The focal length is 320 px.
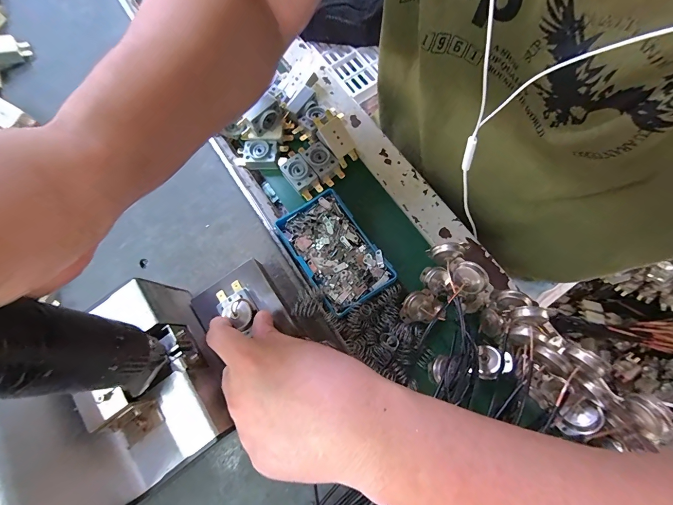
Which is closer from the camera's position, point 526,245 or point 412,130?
point 526,245

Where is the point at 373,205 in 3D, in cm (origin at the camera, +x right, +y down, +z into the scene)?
(3.9, -5.1, 34.6)

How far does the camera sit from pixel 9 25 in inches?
16.06

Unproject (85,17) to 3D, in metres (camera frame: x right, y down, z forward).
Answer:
(-0.323, -0.302, 0.414)

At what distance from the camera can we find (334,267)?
318mm

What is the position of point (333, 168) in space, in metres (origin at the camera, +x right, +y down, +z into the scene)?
(-0.004, -0.091, 0.349)

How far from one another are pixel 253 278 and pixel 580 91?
26.2 cm

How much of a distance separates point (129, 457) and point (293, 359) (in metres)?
0.12

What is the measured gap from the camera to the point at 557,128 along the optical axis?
0.23 metres

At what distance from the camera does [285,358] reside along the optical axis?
189mm

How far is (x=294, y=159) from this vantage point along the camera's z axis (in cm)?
35.4

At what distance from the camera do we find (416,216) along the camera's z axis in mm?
340

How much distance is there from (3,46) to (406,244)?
527 millimetres

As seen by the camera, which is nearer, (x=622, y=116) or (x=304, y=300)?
(x=622, y=116)

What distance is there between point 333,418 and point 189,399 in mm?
102

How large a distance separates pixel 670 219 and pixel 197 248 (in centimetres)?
35.9

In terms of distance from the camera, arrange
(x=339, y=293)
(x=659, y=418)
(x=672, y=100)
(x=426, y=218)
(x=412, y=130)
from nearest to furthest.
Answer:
1. (x=672, y=100)
2. (x=659, y=418)
3. (x=339, y=293)
4. (x=426, y=218)
5. (x=412, y=130)

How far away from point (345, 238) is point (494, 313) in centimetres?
15.1

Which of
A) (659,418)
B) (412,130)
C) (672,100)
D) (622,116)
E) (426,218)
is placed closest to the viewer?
(672,100)

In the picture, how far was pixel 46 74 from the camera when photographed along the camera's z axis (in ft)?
1.32

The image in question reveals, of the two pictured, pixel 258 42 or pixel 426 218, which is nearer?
pixel 258 42

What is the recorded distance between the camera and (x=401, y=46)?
11.68 inches

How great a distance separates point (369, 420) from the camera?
16.2cm
